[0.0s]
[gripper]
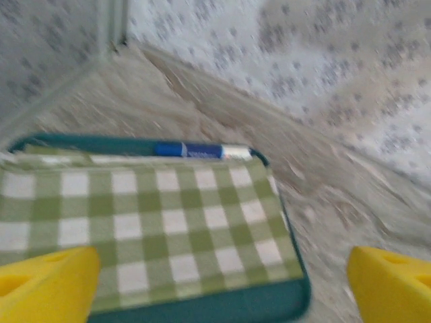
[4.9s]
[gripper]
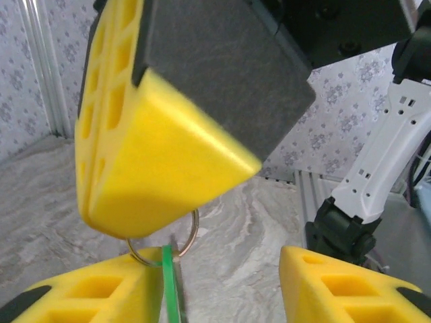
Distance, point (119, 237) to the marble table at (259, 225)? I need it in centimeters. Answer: Approximately 51.6cm
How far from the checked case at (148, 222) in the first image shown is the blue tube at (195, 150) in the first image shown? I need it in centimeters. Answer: Approximately 11.0cm
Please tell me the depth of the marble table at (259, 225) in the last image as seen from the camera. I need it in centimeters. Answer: Approximately 55.5cm
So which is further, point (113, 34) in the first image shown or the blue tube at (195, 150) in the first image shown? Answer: Point (113, 34) in the first image shown
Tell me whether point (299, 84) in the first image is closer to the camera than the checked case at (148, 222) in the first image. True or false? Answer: False
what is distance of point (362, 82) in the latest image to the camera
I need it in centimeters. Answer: Approximately 61.5cm
